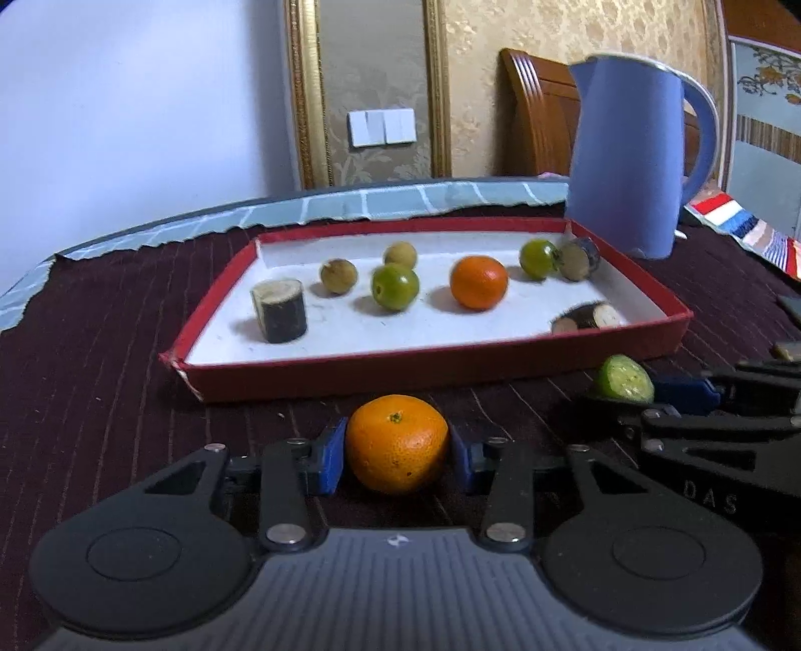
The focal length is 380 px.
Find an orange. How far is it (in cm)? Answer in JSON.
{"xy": [396, 437], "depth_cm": 12.8}
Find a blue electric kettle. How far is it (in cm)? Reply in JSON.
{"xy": [627, 191], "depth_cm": 32.7}
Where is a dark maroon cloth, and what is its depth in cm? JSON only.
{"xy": [93, 414], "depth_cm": 18.6}
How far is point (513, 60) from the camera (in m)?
0.853
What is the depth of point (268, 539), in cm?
5.8
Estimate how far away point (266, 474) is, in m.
0.082
